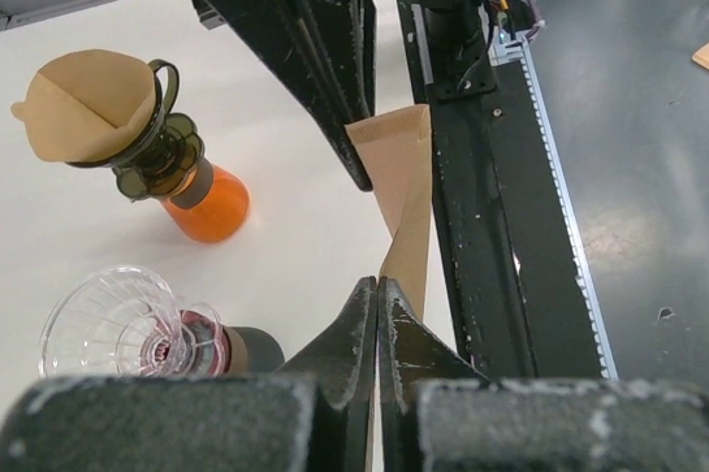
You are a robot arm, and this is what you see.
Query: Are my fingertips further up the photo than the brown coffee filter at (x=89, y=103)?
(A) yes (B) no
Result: B
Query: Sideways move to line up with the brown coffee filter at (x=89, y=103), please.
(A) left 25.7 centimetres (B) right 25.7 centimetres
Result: A
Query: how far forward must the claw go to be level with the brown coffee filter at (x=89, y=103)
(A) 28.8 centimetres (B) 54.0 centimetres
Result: A
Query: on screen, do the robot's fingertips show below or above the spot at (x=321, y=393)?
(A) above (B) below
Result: A
